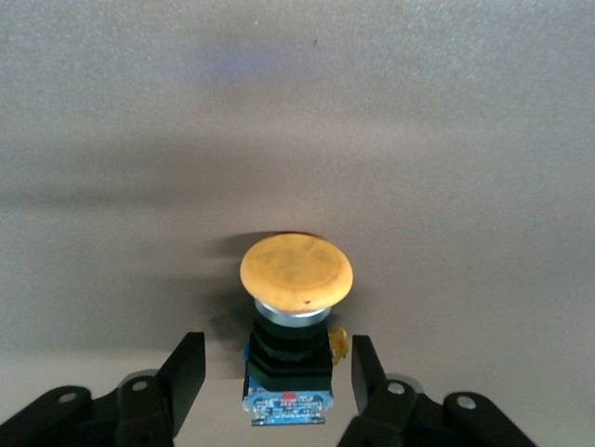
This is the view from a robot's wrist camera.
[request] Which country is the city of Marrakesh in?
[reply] Marrakesh is in Morocco.
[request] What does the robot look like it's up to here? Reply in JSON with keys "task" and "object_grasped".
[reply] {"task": "apparently approaching a push button to grasp or press it", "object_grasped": false}
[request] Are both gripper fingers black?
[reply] Yes, both fingers are black.
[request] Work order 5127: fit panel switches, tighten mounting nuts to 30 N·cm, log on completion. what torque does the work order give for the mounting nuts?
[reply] The work order gives 30 N·cm.
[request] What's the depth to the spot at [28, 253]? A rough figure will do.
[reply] 5 in.
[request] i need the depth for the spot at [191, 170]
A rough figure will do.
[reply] 5 in.
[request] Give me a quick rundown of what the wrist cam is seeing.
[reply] A mushroom-style push button with a yellow-orange cap sits on a plain grey surface, with a metallic collar, a black body and a blue part at its base. Two black gripper fingers come in from the bottom corners, one on each side of it. Nothing else is on the surface apart from soft shadows.
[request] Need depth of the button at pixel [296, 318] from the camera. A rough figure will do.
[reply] 5 in.
